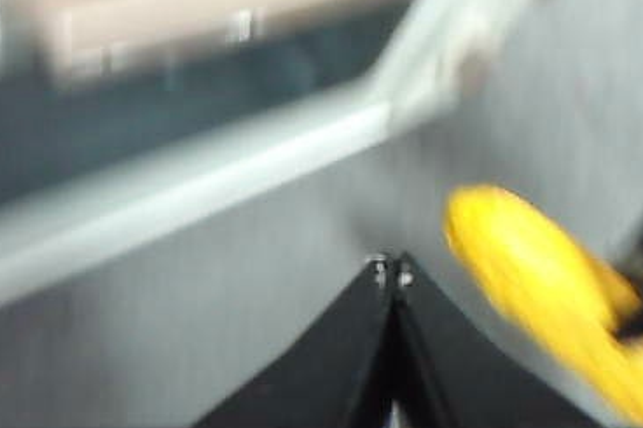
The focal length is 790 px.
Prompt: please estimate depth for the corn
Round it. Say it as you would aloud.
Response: Twenty-nine centimetres

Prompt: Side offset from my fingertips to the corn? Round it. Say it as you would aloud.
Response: Six centimetres right

